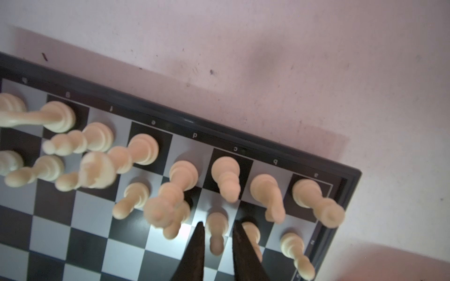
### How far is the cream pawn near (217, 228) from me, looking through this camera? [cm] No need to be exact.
10 centimetres

